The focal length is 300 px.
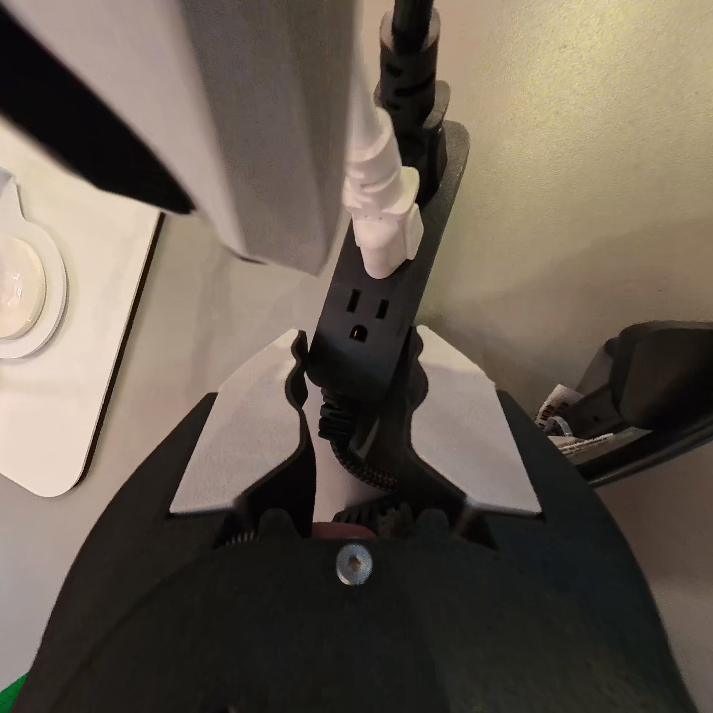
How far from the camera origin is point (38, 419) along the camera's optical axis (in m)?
0.185

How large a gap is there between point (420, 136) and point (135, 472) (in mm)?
118

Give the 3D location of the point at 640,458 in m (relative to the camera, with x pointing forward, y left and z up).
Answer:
(0.093, -0.088, -0.032)

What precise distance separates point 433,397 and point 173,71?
0.082 meters

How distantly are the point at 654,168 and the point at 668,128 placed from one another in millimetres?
16

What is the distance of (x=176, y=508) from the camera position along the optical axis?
0.199ft

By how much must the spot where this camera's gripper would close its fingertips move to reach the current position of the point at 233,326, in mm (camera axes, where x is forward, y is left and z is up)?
(21, 68, 6)

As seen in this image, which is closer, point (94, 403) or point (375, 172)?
point (375, 172)

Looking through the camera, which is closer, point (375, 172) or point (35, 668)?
point (35, 668)

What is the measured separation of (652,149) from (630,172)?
12mm

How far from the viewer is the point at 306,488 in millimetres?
78

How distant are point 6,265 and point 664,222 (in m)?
0.344

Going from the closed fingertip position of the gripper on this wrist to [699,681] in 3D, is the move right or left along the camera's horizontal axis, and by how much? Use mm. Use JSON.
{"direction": "right", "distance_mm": 139}

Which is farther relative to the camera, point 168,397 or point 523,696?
point 168,397

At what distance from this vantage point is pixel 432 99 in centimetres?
8.4

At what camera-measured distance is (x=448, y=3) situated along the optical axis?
14.1 cm

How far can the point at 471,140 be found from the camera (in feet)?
0.455

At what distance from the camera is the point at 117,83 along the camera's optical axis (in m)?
0.028

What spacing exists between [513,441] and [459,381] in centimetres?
2.5

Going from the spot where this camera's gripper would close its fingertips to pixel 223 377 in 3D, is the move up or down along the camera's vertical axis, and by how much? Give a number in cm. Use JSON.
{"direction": "down", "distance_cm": 2.2}

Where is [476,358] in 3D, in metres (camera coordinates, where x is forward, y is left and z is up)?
(0.139, -0.056, -0.001)

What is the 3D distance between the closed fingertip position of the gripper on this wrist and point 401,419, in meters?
0.047

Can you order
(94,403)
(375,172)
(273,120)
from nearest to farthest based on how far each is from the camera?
(273,120) → (375,172) → (94,403)

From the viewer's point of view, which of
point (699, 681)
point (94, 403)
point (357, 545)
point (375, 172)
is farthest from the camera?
point (94, 403)

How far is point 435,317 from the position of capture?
14.2cm

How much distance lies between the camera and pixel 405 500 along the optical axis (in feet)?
0.256

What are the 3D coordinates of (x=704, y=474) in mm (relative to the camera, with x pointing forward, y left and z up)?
(121, -141, -48)
